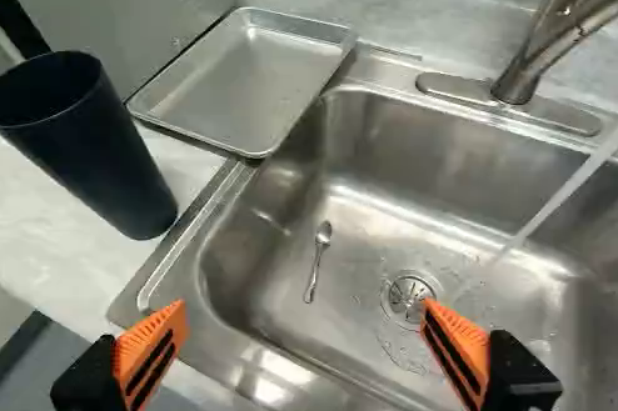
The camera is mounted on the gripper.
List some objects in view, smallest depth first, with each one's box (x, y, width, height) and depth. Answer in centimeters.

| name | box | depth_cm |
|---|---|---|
| metal baking tray | [128, 7, 229, 150] | 46.8 |
| metal spoon | [304, 221, 29, 83] | 56.4 |

